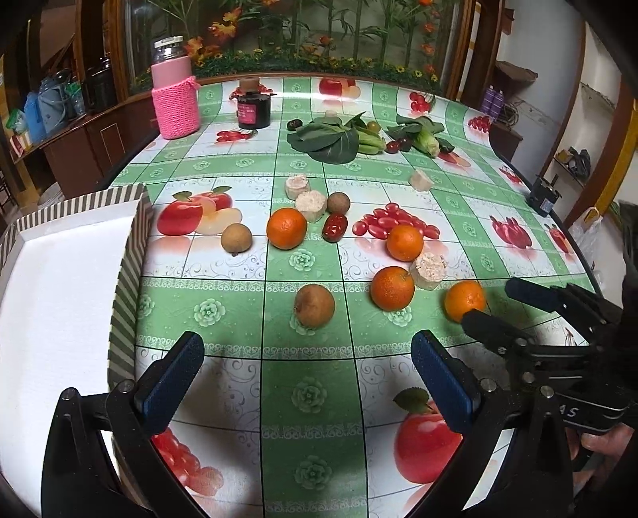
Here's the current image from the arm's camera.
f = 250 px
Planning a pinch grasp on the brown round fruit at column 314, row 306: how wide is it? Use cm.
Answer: 2.6 cm
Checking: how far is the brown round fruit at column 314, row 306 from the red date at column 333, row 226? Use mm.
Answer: 79 mm
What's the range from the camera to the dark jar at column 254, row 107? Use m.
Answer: 0.332 m
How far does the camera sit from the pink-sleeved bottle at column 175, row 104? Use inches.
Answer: 11.5 in
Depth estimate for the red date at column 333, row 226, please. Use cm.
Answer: 19.9 cm
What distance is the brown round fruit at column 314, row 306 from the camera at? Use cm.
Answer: 14.5 cm
